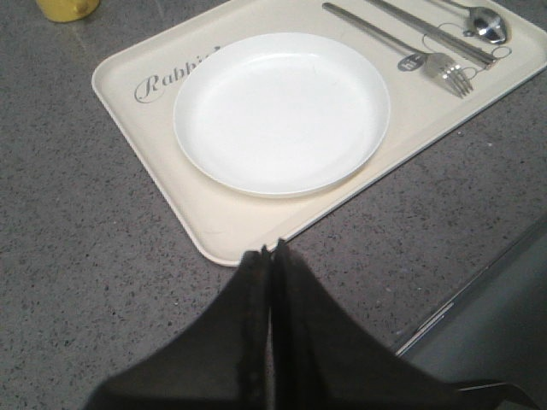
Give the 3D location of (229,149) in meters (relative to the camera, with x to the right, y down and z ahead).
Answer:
(-0.038, -0.031, 0.353)

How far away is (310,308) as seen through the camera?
8.5 cm

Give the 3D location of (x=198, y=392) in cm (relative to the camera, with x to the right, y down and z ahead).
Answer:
(-1.0, 2.7, 5.6)

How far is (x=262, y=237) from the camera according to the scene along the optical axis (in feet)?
1.01

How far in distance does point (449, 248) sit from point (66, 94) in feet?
1.21

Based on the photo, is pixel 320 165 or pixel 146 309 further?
pixel 320 165

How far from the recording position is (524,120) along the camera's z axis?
1.141 ft

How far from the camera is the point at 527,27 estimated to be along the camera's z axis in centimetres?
40.7

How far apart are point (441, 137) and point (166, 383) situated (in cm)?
33.1

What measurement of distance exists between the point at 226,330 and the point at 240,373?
0.048 feet

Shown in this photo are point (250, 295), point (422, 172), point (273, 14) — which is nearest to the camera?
point (250, 295)

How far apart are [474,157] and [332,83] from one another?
0.14m

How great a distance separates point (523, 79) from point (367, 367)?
384mm

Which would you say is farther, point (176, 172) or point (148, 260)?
point (176, 172)

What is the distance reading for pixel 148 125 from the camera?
37.7 cm

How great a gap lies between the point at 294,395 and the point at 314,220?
0.24 m

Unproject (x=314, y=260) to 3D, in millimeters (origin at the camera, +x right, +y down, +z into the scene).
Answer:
(29, 52, 295)

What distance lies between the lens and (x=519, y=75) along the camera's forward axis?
1.231ft

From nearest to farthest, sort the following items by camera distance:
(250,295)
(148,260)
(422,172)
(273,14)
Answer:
(250,295)
(148,260)
(422,172)
(273,14)

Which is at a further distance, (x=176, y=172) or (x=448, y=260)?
(x=176, y=172)

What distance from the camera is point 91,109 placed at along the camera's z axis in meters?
0.40

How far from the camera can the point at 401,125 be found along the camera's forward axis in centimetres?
35.5

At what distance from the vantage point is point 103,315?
0.28 m
